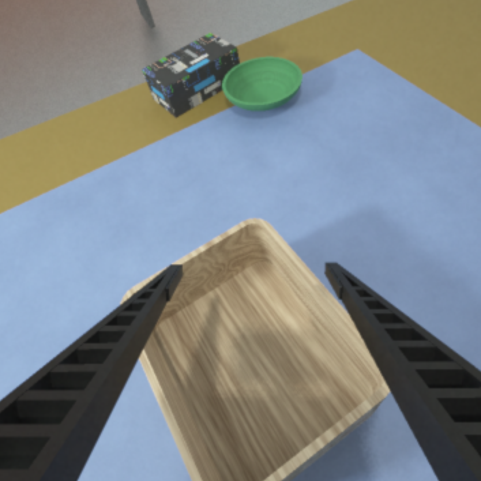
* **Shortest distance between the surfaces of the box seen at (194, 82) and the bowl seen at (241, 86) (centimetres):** 0.7
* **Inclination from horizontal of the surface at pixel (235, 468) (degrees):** 0
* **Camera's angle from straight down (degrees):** 34
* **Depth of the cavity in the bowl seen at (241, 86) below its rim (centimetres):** 2.0
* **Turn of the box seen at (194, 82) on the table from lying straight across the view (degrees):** 38
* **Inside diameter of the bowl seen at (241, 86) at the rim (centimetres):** 7.8
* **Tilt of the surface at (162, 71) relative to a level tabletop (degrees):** 0
